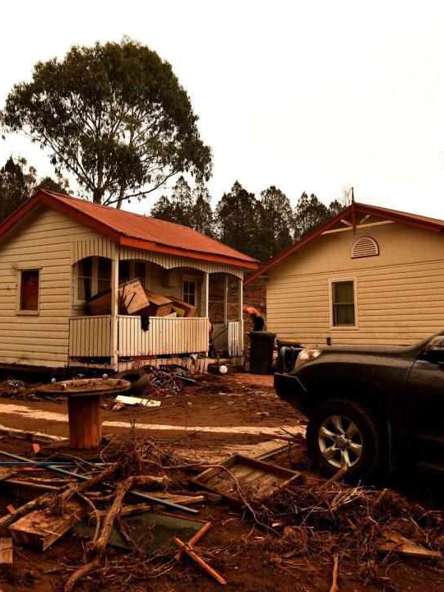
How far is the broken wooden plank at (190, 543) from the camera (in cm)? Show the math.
Edges: (173, 558), (211, 524)
Real size ≈ 34.7 cm
Size in the image = √((211 − 173)² + (558 − 524)²) = 51 px
Focal length ≈ 520 px
Distance from the camera = focal length × real size ÷ size in the image = 520 × 34.7 ÷ 51 = 353.8 cm
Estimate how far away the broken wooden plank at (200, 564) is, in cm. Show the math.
Edges: (174, 538), (225, 585)
Real size ≈ 42.3 cm
Size in the image = √((225 − 174)² + (585 − 538)²) = 69 px
Distance from the camera = focal length × real size ÷ size in the image = 520 × 42.3 ÷ 69 = 318.8 cm
